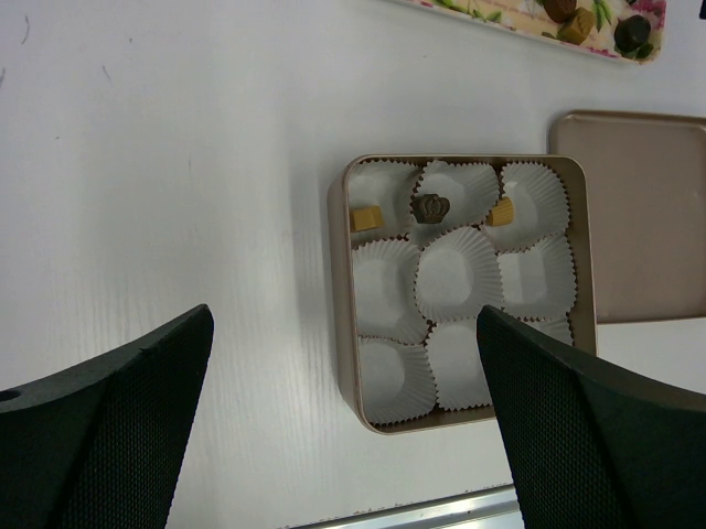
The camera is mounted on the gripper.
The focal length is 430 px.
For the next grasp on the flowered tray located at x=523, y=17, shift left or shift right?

I'd say right.

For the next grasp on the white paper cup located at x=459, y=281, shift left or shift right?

I'd say right.

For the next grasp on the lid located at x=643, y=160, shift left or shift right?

I'd say right.

